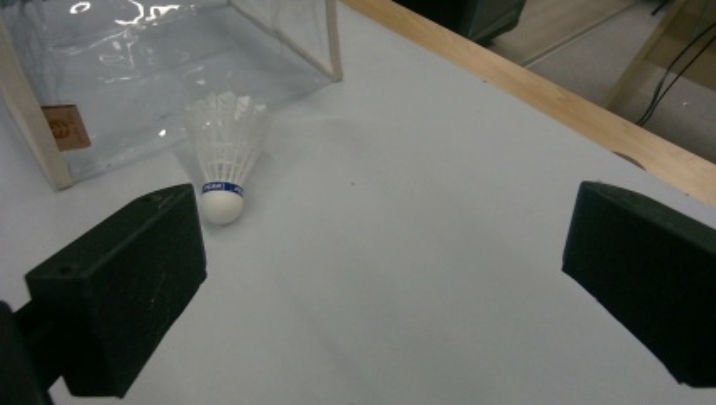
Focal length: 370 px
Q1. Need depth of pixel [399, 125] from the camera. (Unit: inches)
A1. 12.7 in.

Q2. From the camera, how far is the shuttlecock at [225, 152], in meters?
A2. 0.236 m.

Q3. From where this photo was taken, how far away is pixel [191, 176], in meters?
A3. 0.268 m.

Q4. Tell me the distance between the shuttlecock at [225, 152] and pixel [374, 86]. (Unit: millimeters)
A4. 177 mm.

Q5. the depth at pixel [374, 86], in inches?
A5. 14.1 in.

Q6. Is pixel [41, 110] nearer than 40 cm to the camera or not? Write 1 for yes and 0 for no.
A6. 1

